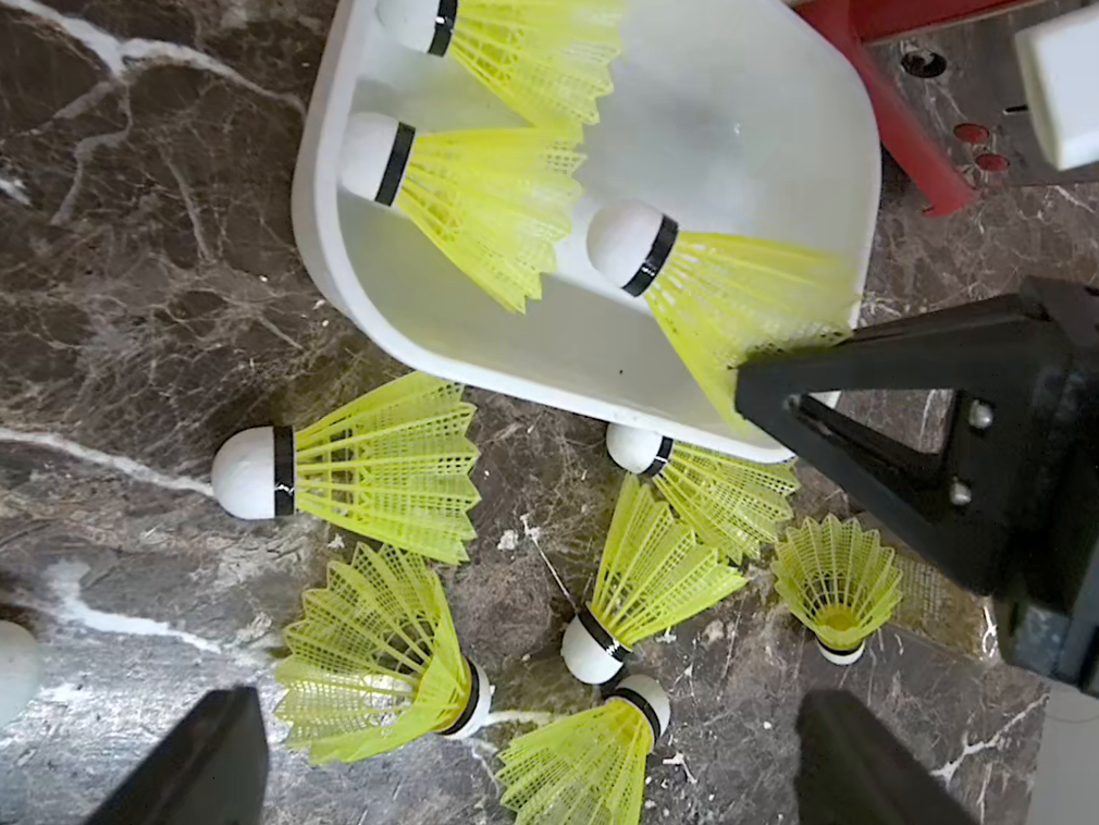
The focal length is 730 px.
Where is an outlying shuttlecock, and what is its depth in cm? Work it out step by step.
Position in the image: (576, 764)
Edges: (500, 755), (642, 793)
Size in pixels = sqrt((642 - 500)**2 + (793 - 755)**2) = 147 px
Physical size ~ 5.9 cm
Distance from the camera = focal length * physical size / size in pixels = 730 * 5.9 / 147 = 29.3 cm
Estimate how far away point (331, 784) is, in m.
0.266
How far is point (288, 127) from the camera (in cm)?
24.4
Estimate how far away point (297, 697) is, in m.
0.243
